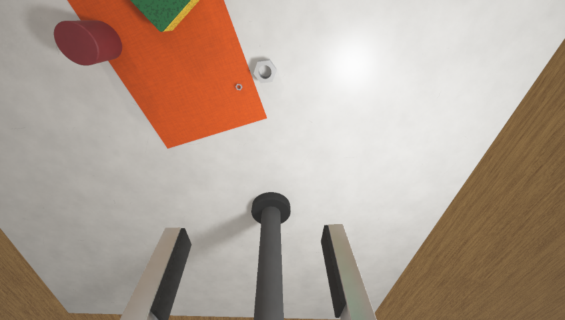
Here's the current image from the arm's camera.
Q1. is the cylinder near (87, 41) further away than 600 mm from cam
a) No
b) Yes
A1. a) No

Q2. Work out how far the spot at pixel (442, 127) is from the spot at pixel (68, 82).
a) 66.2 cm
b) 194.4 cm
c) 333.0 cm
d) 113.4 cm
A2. a) 66.2 cm

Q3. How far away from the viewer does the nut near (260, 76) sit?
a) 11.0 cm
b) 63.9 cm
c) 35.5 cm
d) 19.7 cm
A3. c) 35.5 cm

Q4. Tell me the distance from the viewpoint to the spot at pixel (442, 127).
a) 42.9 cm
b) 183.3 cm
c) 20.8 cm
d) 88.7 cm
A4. a) 42.9 cm

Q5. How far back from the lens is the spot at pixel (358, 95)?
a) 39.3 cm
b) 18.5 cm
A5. a) 39.3 cm

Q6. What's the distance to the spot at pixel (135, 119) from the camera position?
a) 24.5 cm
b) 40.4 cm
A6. b) 40.4 cm

